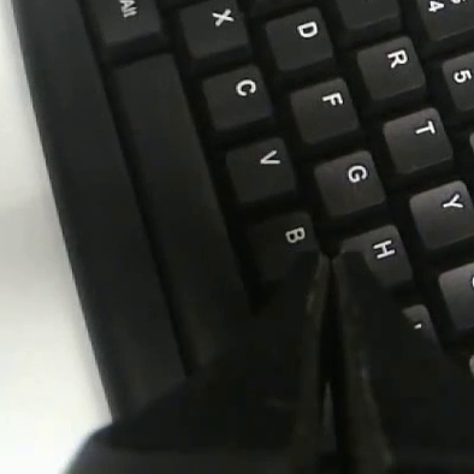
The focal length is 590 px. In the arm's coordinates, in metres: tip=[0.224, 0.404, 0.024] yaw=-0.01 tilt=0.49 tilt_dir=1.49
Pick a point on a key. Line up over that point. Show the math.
Key: pixel (122, 10)
Where the gripper would land: (325, 317)
Offset right in the image ≈ -0.052 m
Offset up in the image ≈ 0.073 m
Image right, in the arm's axes = (cos(yaw), sin(yaw)) = (cos(-0.01), sin(-0.01)) = (1.000, -0.010)
Image up, in the arm's axes = (-sin(yaw), cos(yaw)) = (0.010, 1.000)
Move = offset right * image right + offset up * image up = -0.052 * (1.000, -0.010) + 0.073 * (0.010, 1.000) = (-0.051, 0.074) m
New position = tip + move = (0.224, 0.404) + (-0.051, 0.074) = (0.173, 0.478) m
Distance to move = sqrt((-0.051)^2 + 0.074^2) = 0.090 m
Already lined up (within 0.02 m)? 0.090 >= 0.02, so no
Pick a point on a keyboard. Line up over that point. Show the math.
Keyboard: pixel (273, 80)
Where the gripper would land: (325, 317)
Offset right in the image ≈ -0.014 m
Offset up in the image ≈ 0.057 m
Image right, in the arm's axes = (cos(yaw), sin(yaw)) = (cos(-0.01), sin(-0.01)) = (1.000, -0.010)
Image up, in the arm's axes = (-sin(yaw), cos(yaw)) = (0.010, 1.000)
Move = offset right * image right + offset up * image up = -0.014 * (1.000, -0.010) + 0.057 * (0.010, 1.000) = (-0.013, 0.057) m
New position = tip + move = (0.224, 0.404) + (-0.013, 0.057) = (0.211, 0.461) m
Distance to move = sqrt((-0.013)^2 + 0.057^2) = 0.058 m
Already lined up (within 0.02 m)? 0.058 >= 0.02, so no
